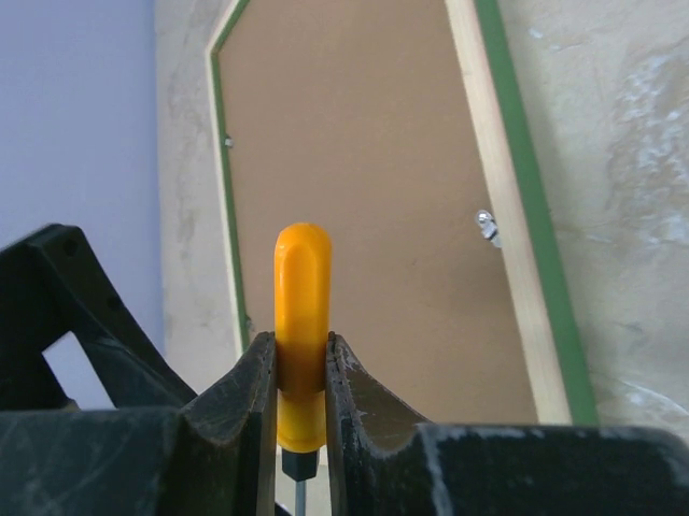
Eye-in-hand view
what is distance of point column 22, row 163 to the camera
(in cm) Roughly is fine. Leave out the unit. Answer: 67
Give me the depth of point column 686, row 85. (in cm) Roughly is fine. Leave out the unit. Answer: 18
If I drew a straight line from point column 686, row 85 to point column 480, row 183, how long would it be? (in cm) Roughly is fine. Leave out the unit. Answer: 9
